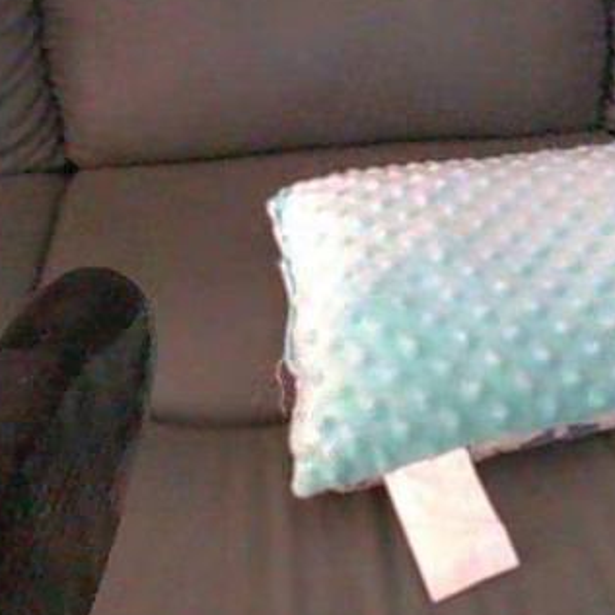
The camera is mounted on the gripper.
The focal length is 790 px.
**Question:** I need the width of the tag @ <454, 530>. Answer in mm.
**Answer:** 46 millimetres

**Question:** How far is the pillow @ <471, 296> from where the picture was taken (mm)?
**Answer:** 433 millimetres

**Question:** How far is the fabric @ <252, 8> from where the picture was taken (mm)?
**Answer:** 688 millimetres

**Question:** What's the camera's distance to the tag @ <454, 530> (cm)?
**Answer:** 40.1 centimetres

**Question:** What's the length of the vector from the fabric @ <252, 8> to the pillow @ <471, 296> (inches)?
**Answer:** 15.1 inches

